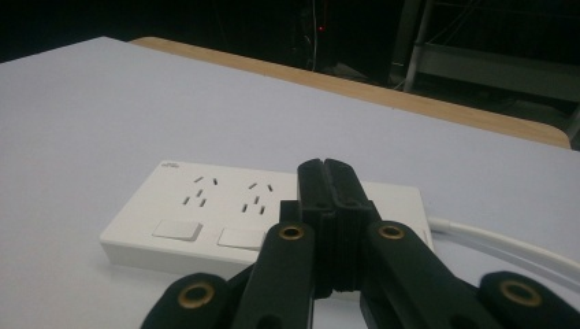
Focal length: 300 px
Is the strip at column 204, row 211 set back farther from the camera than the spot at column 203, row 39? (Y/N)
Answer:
N
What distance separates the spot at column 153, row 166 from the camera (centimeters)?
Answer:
28.8 cm
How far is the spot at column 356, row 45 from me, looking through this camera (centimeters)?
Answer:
198.0 cm
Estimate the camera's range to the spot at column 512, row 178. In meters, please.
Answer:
0.286 m
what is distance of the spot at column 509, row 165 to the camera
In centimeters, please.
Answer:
30.2 cm
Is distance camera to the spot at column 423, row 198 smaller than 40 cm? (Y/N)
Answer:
Y
